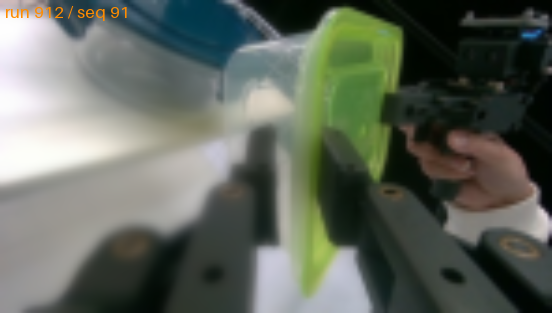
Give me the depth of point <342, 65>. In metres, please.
Roughly 0.178 meters.
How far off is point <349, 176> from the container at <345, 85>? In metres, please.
0.121 meters or so.
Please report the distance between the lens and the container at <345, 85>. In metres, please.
Roughly 0.188 meters from the viewpoint.
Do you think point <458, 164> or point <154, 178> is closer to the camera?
That's point <458, 164>.
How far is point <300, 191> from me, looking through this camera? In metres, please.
I'd say 0.106 meters.
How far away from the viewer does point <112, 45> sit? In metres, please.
Maybe 0.177 meters.
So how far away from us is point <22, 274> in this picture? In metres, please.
0.254 meters from the camera.
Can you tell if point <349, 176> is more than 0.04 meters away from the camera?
Yes.
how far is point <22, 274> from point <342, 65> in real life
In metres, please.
I get 0.325 meters.
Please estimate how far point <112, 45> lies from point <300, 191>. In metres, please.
Roughly 0.157 meters in a straight line.
